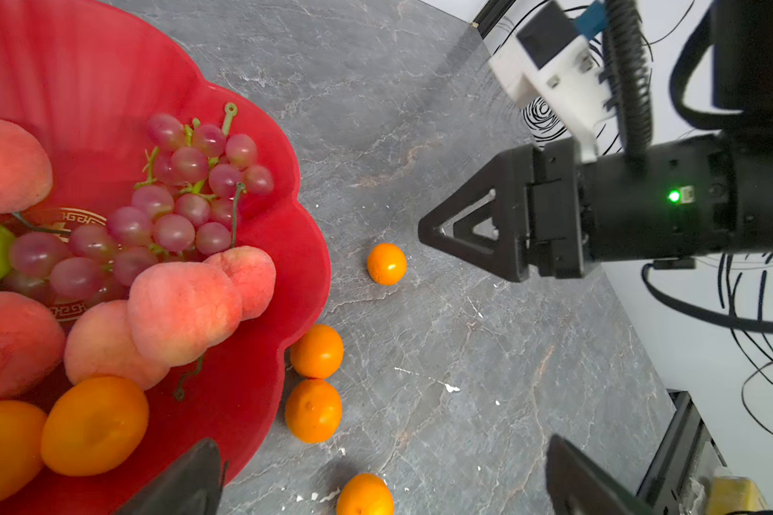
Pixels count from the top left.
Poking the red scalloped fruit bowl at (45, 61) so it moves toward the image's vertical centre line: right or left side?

left

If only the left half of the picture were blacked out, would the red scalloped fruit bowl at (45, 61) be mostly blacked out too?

yes

